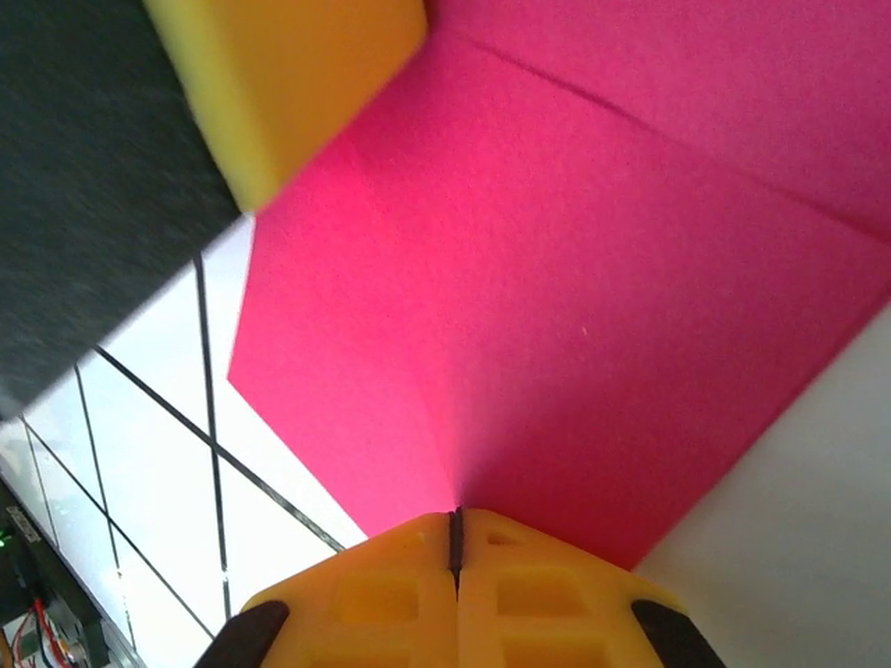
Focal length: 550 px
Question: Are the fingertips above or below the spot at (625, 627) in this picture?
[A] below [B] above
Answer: [B]

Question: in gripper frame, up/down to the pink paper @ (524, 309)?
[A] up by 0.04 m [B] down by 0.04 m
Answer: [A]

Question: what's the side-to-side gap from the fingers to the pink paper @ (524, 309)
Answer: right by 0.01 m

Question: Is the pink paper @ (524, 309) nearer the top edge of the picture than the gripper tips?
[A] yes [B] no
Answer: [A]

